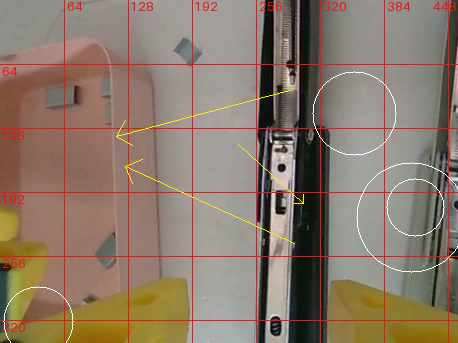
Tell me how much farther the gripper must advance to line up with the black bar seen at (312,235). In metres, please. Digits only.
0.093
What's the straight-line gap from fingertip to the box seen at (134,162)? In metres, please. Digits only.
0.145
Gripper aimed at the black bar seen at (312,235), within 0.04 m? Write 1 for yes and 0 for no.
0
